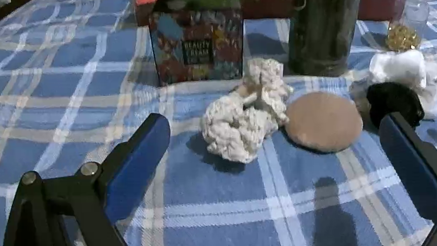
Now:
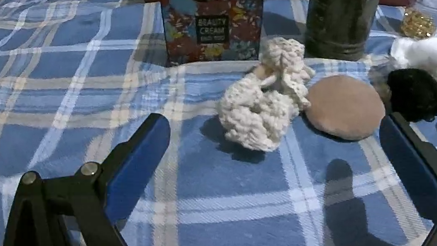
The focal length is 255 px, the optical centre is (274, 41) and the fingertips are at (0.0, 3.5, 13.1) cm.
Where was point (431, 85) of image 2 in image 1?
[409, 98]
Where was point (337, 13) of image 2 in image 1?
[317, 32]
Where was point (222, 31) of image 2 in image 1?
[206, 53]
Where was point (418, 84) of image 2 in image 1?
[394, 97]
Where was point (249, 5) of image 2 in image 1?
[230, 29]
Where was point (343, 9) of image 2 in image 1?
[322, 28]
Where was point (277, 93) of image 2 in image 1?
[254, 109]
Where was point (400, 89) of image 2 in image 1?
[378, 102]
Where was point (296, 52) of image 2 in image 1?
[275, 70]
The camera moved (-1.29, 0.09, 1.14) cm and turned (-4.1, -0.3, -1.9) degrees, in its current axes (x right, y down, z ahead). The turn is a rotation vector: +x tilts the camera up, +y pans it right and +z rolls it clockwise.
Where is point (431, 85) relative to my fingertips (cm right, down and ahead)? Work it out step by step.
Match in image 1: (409, 98)
Lens distortion: too large to triangulate
Depth by eye ~ 14.5 cm
Right of the camera ~ 10.5 cm
Down from the camera ~ 2.9 cm
Offset = (right, down, depth) - fingertips = (10.5, 2.9, 14.5) - (0.0, 3.5, 13.1) = (10.5, -0.6, 1.4) cm
Is that point where the fingertips would close? no
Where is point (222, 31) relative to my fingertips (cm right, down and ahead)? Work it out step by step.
Match in image 1: (206, 53)
Lens distortion: small
With the camera's turn undone = (206, 53) rotated by (4.1, 0.3, 1.9) degrees = (207, 33)
Disparity in x = 207 - 222 = -15 px
Pixels from centre = 207 - 274 = -67 px
Depth = (focal length * move right - pixels from centre * move ahead) / disparity = (255 * (-1.29) - (-67) * 1.14) / (-15) = (-328.95 - (-76.38)) / (-15) = -252.57 / (-15) = 16.8 cm
Right of the camera = (x - centre x) * depth / focal length = (222 - 274) * 16.8 / 255 = -3.4 cm
Down from the camera = (y - centre y) * depth / focal length = (31 - 41) * 16.8 / 255 = -0.7 cm
Offset = (right, down, depth) - fingertips = (-3.4, -0.7, 16.8) - (0.0, 3.5, 13.1) = (-3.4, -4.2, 3.7) cm
Is that point where the fingertips would close? no
